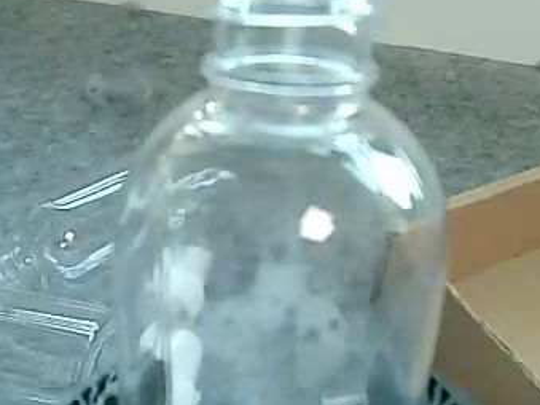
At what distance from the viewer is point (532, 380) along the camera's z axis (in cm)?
20.6

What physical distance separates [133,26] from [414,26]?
18.1 cm

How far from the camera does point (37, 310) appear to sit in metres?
0.278

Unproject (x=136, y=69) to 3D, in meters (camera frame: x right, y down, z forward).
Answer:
(-0.080, -0.079, 0.433)

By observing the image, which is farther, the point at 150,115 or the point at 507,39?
the point at 507,39

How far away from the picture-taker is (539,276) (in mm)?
294

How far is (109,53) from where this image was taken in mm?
448

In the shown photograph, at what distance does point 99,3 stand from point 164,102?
14.5cm

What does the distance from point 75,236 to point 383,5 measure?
0.804 feet

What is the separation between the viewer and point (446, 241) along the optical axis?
0.878 ft

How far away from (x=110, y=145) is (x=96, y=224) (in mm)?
63

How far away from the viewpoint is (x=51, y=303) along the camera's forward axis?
28.0 cm

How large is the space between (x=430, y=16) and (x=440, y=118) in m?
0.085

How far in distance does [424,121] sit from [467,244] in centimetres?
12.6

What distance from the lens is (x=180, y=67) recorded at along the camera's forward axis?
1.427 ft

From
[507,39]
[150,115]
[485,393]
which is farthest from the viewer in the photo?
[507,39]

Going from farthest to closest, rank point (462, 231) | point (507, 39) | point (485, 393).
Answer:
point (507, 39)
point (462, 231)
point (485, 393)

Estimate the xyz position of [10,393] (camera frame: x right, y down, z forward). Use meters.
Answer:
(-0.090, 0.066, 0.246)

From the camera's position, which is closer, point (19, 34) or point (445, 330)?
point (445, 330)

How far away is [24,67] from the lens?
432mm

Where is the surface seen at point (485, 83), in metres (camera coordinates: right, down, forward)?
(0.124, -0.068, 0.421)

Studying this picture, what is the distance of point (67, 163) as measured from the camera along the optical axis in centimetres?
35.6
